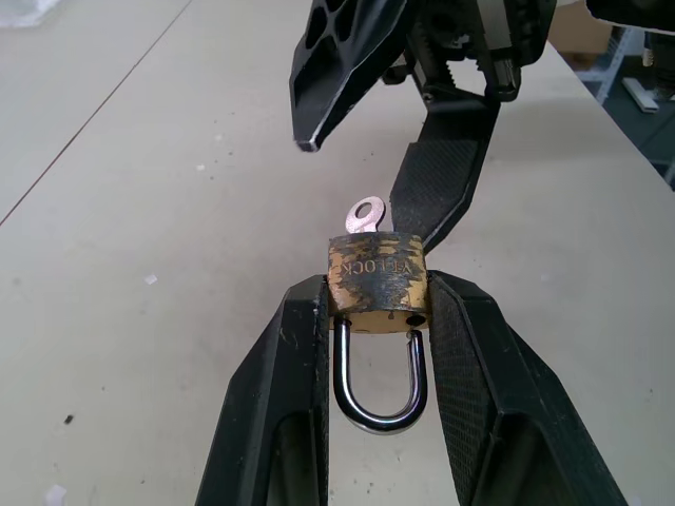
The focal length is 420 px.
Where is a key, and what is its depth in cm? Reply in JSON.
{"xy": [364, 217], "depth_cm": 11.3}
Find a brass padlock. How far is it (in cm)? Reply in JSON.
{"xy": [377, 286], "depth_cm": 9.4}
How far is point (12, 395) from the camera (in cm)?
16.4
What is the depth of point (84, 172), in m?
0.266
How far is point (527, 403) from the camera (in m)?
0.060
